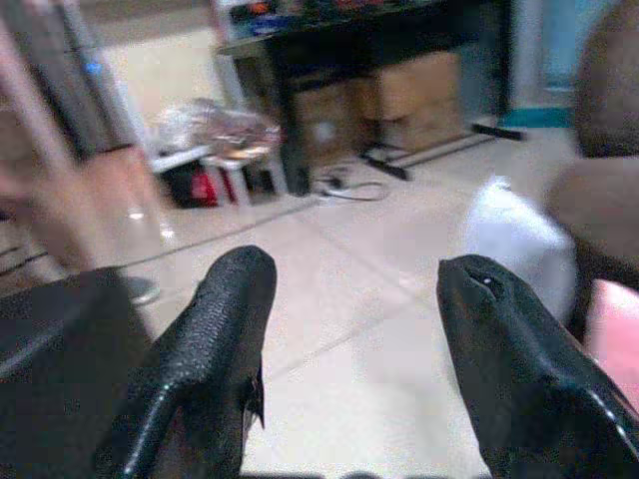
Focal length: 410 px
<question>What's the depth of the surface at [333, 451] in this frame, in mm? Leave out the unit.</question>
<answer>767</answer>
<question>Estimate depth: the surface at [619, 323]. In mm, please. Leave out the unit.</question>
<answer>475</answer>
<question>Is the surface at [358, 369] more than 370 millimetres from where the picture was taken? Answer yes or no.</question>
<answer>Yes</answer>
